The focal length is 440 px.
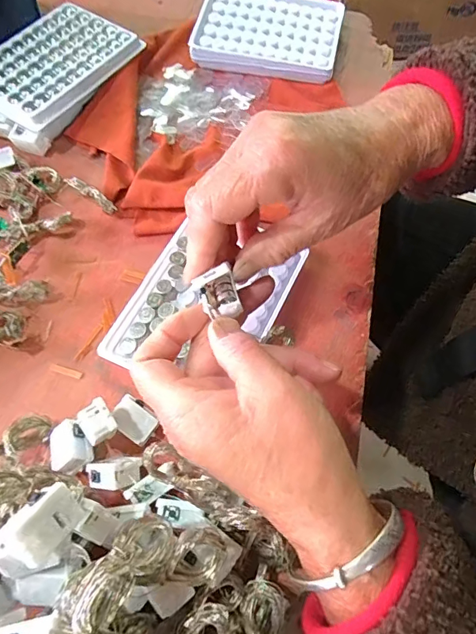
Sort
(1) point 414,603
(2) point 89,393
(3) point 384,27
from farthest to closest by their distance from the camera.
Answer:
(3) point 384,27
(2) point 89,393
(1) point 414,603

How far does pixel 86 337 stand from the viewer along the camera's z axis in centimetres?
30.1

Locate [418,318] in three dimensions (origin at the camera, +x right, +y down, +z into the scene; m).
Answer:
(0.160, 0.001, 0.374)

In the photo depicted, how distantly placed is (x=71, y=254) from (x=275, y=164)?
19.7cm

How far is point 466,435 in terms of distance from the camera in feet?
0.982

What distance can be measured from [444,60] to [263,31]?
0.234 m

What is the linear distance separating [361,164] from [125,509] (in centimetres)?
21.1

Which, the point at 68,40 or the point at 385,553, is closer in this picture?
the point at 385,553

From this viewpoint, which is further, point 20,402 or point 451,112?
point 20,402

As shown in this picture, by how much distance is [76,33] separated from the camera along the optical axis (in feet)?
1.276

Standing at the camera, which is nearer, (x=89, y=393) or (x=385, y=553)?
(x=385, y=553)

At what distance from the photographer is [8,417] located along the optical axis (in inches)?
11.23

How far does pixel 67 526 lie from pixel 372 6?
1.212 m

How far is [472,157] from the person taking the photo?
220 mm

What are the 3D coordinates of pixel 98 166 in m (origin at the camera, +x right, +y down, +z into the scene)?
(-0.112, -0.122, 0.362)

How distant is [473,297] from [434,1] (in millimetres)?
1014

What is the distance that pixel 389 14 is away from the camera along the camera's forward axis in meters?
1.002

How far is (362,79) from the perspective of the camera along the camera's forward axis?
39.0cm

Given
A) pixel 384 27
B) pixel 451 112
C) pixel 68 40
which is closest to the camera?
pixel 451 112

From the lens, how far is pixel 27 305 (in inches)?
12.40

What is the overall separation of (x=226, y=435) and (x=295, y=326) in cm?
12.6

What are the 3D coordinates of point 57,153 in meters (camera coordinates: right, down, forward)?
(-0.148, -0.137, 0.375)

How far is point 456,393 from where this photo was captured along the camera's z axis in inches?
12.47
